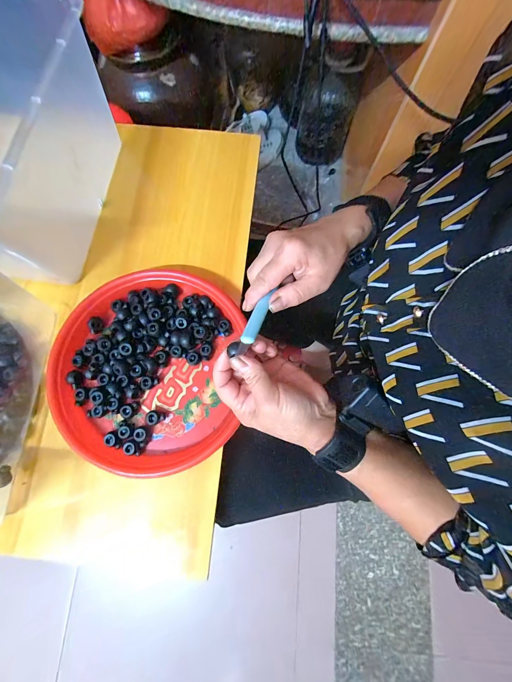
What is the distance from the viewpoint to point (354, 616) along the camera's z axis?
704mm

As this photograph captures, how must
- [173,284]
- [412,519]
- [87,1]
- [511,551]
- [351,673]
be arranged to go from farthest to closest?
1. [351,673]
2. [87,1]
3. [173,284]
4. [412,519]
5. [511,551]

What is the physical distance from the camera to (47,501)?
0.321 metres

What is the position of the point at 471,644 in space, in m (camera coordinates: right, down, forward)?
(0.548, 0.770, 0.682)

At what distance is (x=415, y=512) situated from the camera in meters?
0.241

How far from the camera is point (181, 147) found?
0.406 metres

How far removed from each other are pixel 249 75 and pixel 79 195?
0.784 meters

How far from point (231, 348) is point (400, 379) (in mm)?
142

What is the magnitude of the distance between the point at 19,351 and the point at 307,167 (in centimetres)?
96.8

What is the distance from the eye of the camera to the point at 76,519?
12.65 inches

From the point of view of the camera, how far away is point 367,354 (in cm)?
31.3

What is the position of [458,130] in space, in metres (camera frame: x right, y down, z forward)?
(0.156, -0.163, 0.207)

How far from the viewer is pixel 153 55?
2.189 ft

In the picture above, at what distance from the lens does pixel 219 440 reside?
11.86 inches

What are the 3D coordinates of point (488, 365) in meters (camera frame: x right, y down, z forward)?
(0.142, 0.015, 0.164)

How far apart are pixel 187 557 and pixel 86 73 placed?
601 millimetres

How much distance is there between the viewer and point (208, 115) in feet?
2.982

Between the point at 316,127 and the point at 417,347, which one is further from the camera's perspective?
the point at 316,127

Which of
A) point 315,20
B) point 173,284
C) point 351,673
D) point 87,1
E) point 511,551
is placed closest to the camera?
point 511,551

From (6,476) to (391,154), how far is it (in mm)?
813

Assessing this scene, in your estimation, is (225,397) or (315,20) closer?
(225,397)

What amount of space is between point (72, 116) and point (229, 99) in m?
0.746

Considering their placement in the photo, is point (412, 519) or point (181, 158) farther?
point (181, 158)
